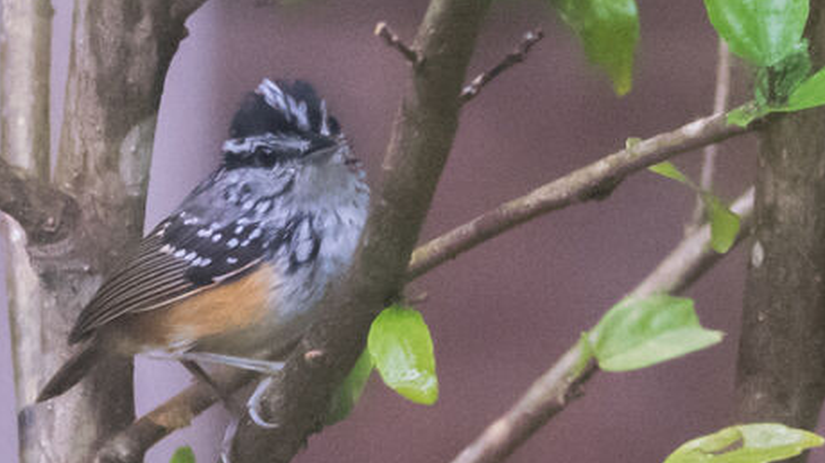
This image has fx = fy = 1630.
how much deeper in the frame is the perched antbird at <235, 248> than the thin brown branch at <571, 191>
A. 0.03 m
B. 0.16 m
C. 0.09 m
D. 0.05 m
C
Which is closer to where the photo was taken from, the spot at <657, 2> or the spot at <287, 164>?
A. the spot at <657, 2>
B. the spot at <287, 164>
B
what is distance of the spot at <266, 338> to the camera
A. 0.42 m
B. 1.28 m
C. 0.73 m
A
